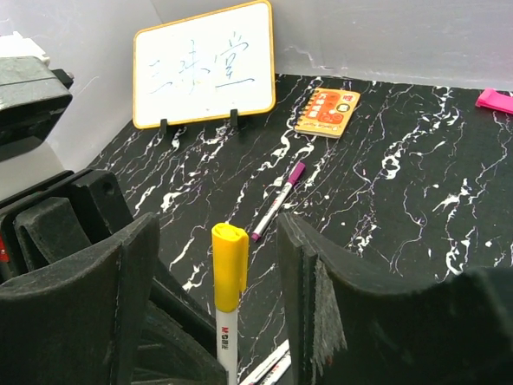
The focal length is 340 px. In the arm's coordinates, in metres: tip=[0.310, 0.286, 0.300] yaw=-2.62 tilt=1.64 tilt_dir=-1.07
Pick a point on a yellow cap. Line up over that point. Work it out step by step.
Yellow cap: at (230, 239)
Spot straight below the gripper: (321, 375)
Error right in the picture: about 0.008 m, after correcting for the viewing angle (in raw pixels, the point is left of the landing spot)
Error up in the picture: about -0.016 m, after correcting for the viewing angle (in raw pixels, the point is above the landing spot)
Picture right, in the arm's axes = (cos(yaw), sin(yaw)) = (cos(-2.62), sin(-2.62)) = (-0.867, -0.498)
Picture up, in the arm's axes = (-sin(yaw), cos(yaw)) = (0.498, -0.867)
Move = error right * picture right + error up * picture up = 0.008 * (-0.867, -0.498) + (-0.016) * (0.498, -0.867) = (-0.015, 0.010) m
New position = tip + move = (0.310, 0.286) + (-0.015, 0.010) = (0.295, 0.296) m
Length of the move = sqrt((-0.015)^2 + 0.010^2) = 0.018 m
Lined up before moving (within 0.02 m)? 0.018 < 0.02, so yes
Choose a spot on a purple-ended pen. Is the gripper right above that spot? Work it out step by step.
Purple-ended pen: at (298, 170)
Spot straight below the gripper: (321, 375)
Error right in the picture: about 0.019 m, after correcting for the viewing angle (in raw pixels, the point is left of the landing spot)
Error up in the picture: about 0.267 m
Picture right, in the arm's axes = (cos(yaw), sin(yaw)) = (cos(-2.62), sin(-2.62)) = (-0.867, -0.498)
Picture up, in the arm's axes = (-sin(yaw), cos(yaw)) = (0.498, -0.867)
Move = error right * picture right + error up * picture up = 0.019 * (-0.867, -0.498) + 0.267 * (0.498, -0.867) = (0.116, -0.241) m
New position = tip + move = (0.310, 0.286) + (0.116, -0.241) = (0.426, 0.045) m
Length of the move = sqrt(0.116^2 + (-0.241)^2) = 0.267 m
Lined up (within 0.02 m)? 0.267 >= 0.02, so no
